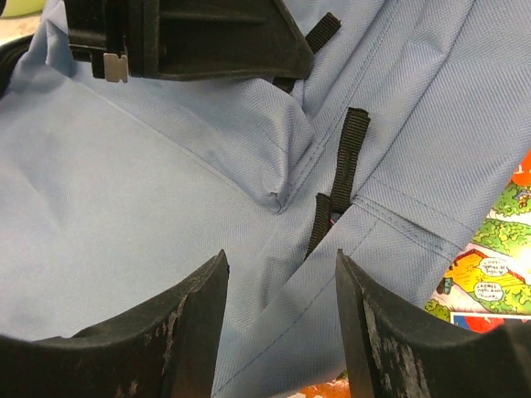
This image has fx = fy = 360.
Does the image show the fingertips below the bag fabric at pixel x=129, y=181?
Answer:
yes
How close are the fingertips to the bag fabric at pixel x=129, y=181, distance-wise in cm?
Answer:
13.5 centimeters
